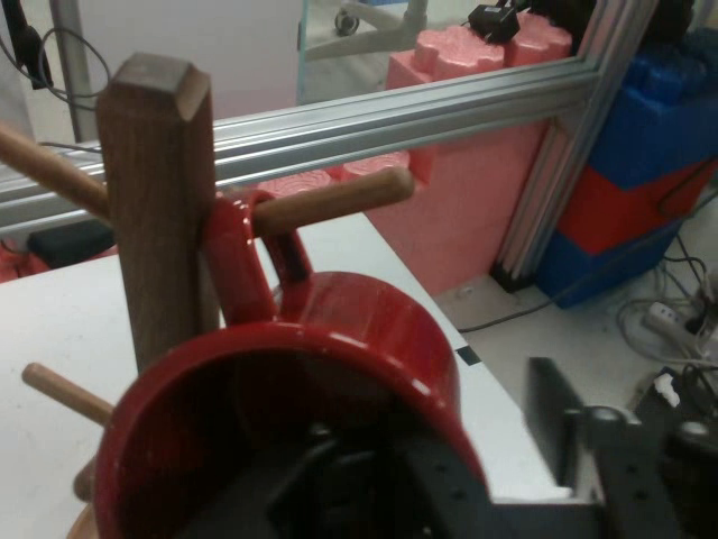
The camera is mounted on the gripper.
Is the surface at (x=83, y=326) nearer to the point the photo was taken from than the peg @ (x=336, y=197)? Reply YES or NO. NO
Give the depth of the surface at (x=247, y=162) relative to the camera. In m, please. 0.78 m
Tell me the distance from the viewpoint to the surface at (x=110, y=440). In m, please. 0.16 m
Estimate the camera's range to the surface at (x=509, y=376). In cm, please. 130 cm
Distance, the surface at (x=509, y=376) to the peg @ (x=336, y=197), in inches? 47 in
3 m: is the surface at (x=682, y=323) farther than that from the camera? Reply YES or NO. NO
